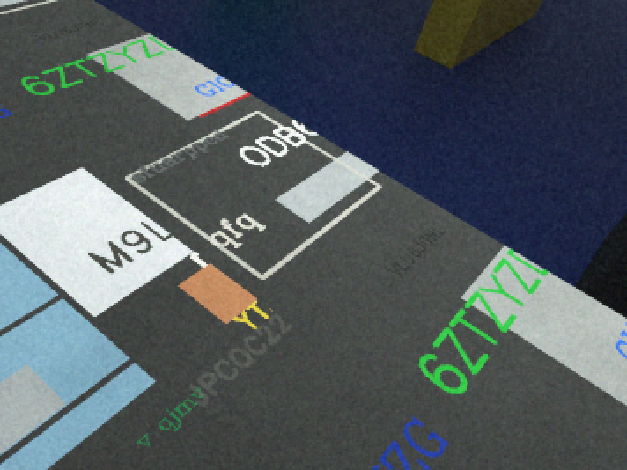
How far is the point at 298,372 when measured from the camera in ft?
0.56

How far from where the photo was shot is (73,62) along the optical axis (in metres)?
0.27

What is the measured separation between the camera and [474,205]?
1571 millimetres

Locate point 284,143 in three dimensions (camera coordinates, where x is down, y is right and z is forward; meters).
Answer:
(-0.039, -0.013, 0.258)

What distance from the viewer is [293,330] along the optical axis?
182 millimetres

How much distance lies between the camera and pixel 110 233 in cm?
19.3

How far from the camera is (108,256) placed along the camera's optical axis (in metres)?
0.18

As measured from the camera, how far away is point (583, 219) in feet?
5.38

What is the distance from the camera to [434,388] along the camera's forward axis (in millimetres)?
180

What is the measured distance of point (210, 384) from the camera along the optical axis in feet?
0.52
